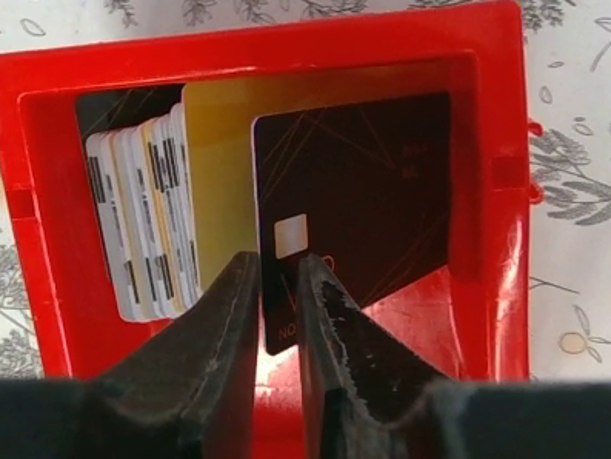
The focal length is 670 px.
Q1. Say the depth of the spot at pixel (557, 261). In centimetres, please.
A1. Roughly 22 cm.

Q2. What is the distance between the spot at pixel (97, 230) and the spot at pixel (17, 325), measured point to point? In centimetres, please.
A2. 12 cm or so.

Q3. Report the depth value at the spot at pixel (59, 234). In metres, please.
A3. Roughly 0.15 m.

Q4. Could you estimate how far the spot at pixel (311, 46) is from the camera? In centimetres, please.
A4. 14 cm.

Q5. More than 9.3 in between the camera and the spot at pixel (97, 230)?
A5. no

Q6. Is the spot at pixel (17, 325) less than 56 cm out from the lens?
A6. yes

